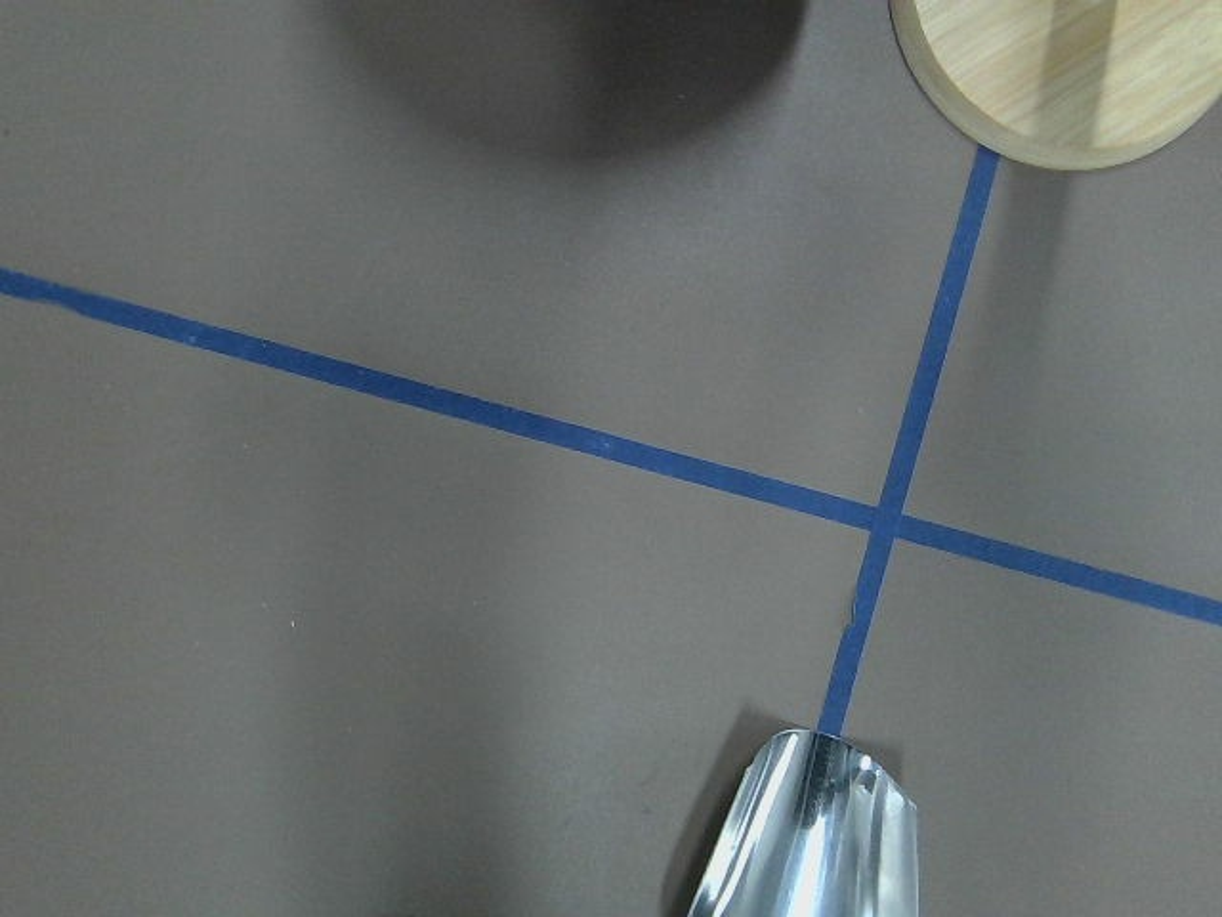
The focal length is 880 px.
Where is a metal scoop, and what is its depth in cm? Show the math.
Location: (816, 841)
Edge pixels: (726, 823), (915, 823)
Span in the image = 915 - 726 = 189 px
Physical span: about 7.5 cm
Distance from the camera = focal length * physical span / span in the image = 880 * 7.5 / 189 = 34.9 cm
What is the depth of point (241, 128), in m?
0.350
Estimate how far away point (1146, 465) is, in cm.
36.4
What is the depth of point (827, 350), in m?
0.359
